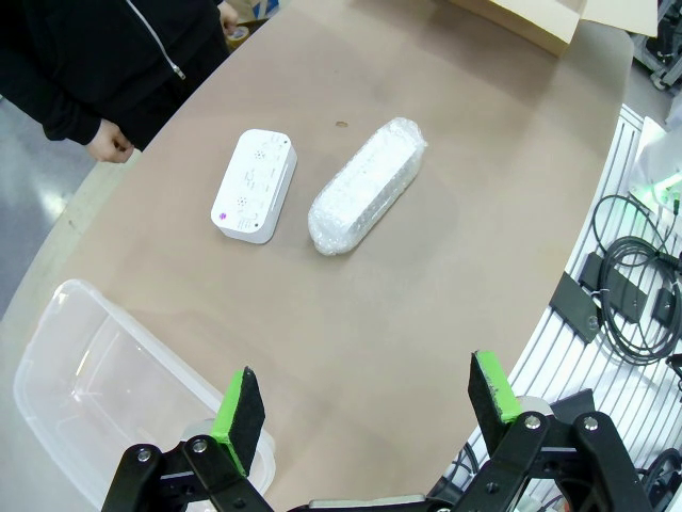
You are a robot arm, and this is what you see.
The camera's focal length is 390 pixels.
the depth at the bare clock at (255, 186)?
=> Approx. 44.5 centimetres.
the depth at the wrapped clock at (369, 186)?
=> Approx. 40.4 centimetres.
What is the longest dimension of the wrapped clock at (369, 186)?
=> Approx. 18.1 centimetres.
